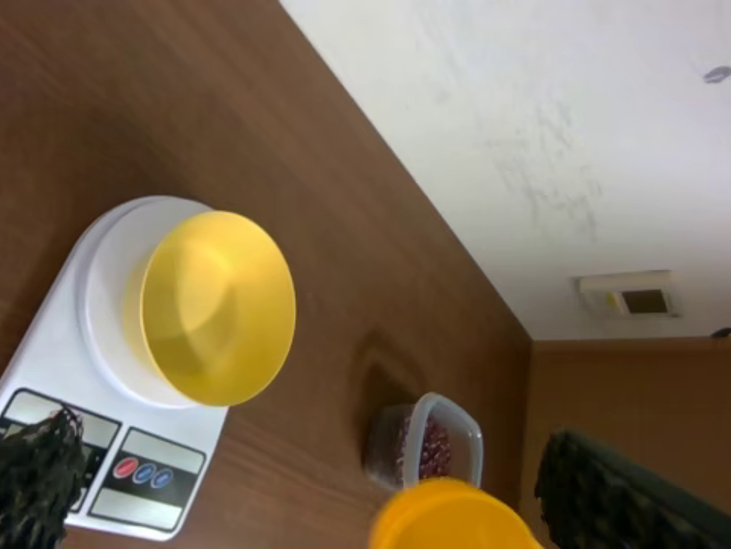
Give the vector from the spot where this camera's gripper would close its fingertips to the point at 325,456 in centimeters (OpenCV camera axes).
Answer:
(-3.1, 14.7, 39.5)

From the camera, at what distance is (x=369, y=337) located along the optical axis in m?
0.572

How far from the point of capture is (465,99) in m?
0.560

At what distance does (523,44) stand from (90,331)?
1.495 ft

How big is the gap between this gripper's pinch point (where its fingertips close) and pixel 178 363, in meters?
0.248

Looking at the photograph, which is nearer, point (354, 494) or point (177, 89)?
point (177, 89)

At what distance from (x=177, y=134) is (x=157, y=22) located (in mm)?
89

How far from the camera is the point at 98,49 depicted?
0.330 metres

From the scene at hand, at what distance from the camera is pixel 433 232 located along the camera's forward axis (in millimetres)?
728

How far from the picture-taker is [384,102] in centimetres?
58.4

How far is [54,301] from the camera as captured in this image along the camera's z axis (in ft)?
0.893

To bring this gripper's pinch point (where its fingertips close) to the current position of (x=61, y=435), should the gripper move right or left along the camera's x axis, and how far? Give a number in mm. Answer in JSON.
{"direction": "left", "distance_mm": 44}

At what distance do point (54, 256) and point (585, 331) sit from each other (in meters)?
0.926

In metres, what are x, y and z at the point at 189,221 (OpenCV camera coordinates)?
(-0.104, -0.031, 0.284)

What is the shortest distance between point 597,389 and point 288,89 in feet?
2.577

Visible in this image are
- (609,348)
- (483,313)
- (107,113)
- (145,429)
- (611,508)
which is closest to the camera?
(611,508)

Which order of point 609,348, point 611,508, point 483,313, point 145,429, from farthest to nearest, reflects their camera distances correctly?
point 609,348 → point 483,313 → point 145,429 → point 611,508

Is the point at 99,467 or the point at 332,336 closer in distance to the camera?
the point at 99,467

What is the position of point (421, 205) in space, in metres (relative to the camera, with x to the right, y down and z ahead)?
(0.076, -0.097, 0.704)

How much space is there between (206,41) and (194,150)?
0.101 metres

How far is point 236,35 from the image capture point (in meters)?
0.441

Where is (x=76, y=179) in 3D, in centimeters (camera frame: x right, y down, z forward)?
(-19.1, -6.3, 31.0)

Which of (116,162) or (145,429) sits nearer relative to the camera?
(145,429)

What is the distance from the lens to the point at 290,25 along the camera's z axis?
50.6cm

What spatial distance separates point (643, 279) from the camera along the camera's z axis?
0.788m

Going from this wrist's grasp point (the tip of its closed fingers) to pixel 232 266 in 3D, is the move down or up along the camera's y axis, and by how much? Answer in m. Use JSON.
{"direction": "up", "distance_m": 0.040}

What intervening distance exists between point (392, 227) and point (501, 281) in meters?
0.326
